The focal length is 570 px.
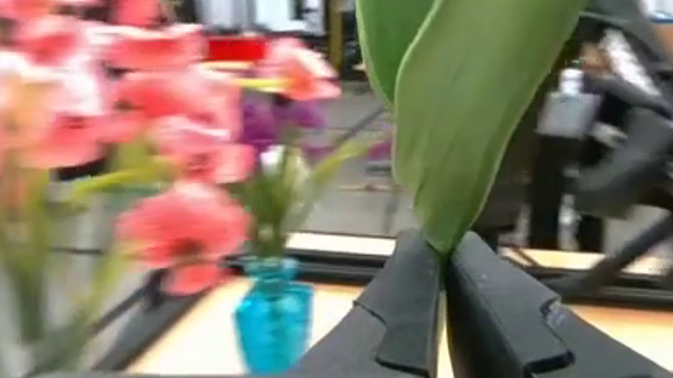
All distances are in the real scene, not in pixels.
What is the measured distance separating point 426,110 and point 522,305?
0.117 ft

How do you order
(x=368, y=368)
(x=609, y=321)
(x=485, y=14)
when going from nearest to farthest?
(x=368, y=368) → (x=485, y=14) → (x=609, y=321)

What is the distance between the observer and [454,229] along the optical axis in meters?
0.099

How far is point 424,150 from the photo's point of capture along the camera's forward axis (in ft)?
0.311

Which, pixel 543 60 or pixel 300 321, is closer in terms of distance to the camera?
pixel 543 60

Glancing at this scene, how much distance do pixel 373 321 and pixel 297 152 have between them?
42.6 centimetres

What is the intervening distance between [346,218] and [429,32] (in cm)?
327.6

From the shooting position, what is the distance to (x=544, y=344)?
0.063m

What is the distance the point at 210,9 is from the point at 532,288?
5421mm

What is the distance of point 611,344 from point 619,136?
28.9cm

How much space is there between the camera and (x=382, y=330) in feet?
0.223

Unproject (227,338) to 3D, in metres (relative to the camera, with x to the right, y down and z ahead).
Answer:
(-0.126, 0.176, 0.685)

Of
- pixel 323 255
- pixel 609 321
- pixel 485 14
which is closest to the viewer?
pixel 485 14

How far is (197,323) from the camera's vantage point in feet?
2.375

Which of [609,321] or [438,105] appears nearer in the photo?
[438,105]

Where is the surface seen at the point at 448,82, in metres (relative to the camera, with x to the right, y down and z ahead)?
(0.018, -0.017, 0.088)

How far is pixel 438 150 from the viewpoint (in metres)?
0.094

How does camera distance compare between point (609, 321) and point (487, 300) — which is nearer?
point (487, 300)

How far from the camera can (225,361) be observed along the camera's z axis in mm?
641

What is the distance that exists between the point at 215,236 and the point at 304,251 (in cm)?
71.2

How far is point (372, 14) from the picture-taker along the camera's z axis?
0.335ft

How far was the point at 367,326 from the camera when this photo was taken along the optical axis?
0.227 ft

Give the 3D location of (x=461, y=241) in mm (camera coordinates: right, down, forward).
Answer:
(22, 9, 97)
